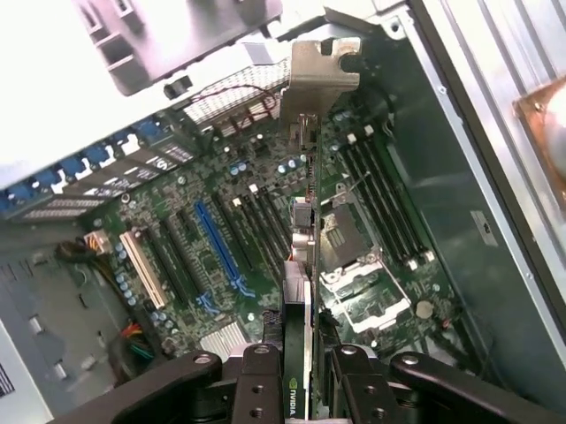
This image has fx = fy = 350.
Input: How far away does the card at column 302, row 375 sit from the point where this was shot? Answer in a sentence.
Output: The z-distance from the camera to the card at column 302, row 375 is 12.8 cm.
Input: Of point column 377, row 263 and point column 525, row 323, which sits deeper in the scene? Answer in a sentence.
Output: Comparing point column 377, row 263 with point column 525, row 323, the object at greater depth is point column 377, row 263.
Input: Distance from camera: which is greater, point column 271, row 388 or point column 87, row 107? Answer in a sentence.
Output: Checking point column 271, row 388 against point column 87, row 107, the farther from the camera turns out to be point column 87, row 107.
